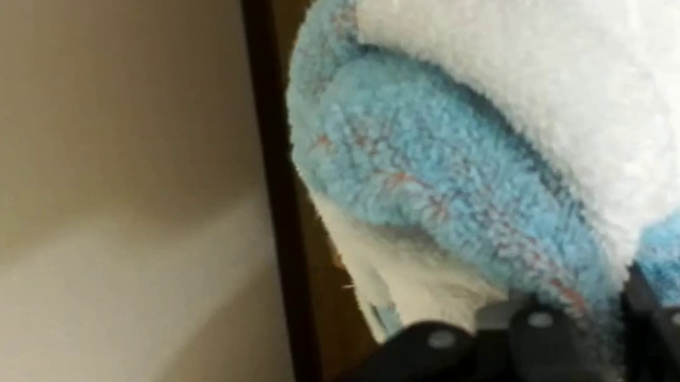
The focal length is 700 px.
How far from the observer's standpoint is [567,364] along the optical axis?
10.8 centimetres

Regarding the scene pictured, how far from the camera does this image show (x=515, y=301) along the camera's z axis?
0.141 meters

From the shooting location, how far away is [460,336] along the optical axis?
12.0 cm

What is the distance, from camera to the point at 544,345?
11.6 cm

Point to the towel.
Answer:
(524, 17)

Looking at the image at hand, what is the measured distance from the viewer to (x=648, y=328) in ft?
0.407
